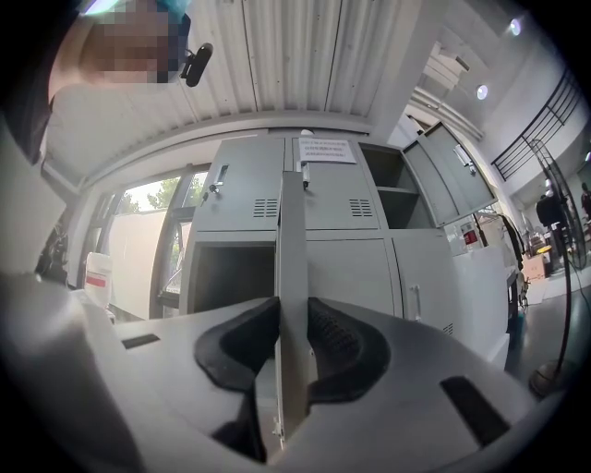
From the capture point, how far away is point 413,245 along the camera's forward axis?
1.197ft

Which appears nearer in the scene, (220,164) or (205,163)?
(220,164)

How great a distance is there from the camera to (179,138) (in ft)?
3.788

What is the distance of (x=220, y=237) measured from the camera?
370 mm

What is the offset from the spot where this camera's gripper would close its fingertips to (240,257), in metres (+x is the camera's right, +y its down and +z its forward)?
(-0.162, 0.029, 0.308)

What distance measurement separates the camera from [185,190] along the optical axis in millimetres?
1345

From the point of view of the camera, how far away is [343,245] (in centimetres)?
36.7

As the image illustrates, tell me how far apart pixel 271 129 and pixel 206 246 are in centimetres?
142.3

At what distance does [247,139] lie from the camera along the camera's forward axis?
0.532 meters

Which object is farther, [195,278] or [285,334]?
[195,278]

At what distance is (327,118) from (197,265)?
64.73 inches

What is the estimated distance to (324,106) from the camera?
1.193 m

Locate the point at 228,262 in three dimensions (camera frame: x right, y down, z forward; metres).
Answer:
(-0.212, 0.101, 0.414)

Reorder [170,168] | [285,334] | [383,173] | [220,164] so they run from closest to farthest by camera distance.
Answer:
[285,334] < [220,164] < [383,173] < [170,168]

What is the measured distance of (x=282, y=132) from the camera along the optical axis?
4.171 ft

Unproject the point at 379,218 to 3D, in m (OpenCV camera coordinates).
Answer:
(0.265, -0.040, 0.400)

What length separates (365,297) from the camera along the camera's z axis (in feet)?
1.038

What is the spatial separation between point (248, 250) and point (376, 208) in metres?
0.427

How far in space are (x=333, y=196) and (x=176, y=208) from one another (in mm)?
1619

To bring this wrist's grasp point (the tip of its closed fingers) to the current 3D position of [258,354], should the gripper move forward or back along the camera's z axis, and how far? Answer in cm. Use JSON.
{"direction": "back", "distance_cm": 3.7}

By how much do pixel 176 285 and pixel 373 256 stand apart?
1663 mm

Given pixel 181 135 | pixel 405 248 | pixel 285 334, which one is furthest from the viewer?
pixel 181 135

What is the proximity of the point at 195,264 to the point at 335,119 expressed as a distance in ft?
5.525

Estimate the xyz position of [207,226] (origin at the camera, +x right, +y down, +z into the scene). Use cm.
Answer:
(-26.5, -1.3, 38.1)

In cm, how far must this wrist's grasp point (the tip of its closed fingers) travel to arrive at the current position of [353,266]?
29.1

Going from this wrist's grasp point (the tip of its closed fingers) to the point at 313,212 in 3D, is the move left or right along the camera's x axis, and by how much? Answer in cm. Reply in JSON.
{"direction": "right", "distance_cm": 6.1}

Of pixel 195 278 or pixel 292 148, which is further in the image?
pixel 292 148
